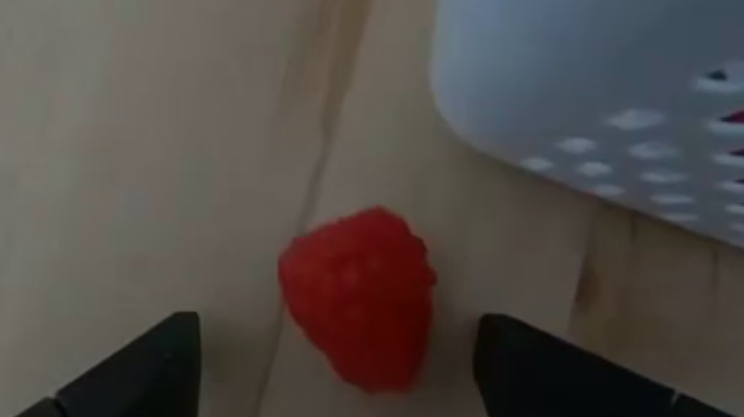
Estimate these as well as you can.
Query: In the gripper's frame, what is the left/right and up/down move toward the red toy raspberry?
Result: The planar move that aligns the end effector with the red toy raspberry is 0.1 inches right and 0.4 inches up.
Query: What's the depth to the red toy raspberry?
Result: From the lens, the red toy raspberry is about 4.1 inches away.
